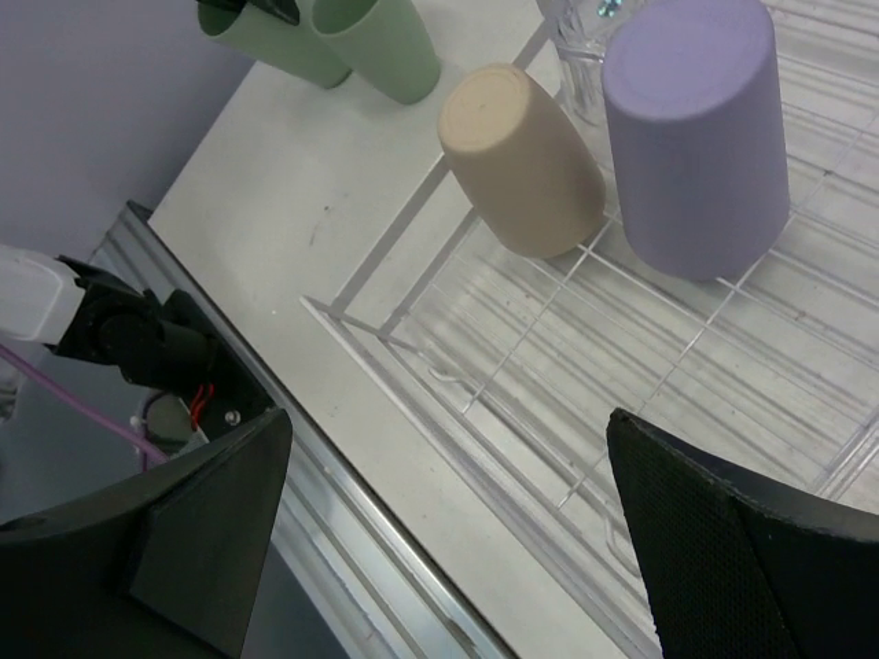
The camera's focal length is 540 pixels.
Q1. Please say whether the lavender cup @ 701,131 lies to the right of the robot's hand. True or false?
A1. true

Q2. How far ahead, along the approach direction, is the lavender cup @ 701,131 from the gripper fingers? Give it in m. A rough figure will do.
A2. around 0.10 m

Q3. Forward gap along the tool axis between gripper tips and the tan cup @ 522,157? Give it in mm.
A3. around 158 mm

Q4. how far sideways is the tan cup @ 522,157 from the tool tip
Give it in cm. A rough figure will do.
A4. right by 4 cm

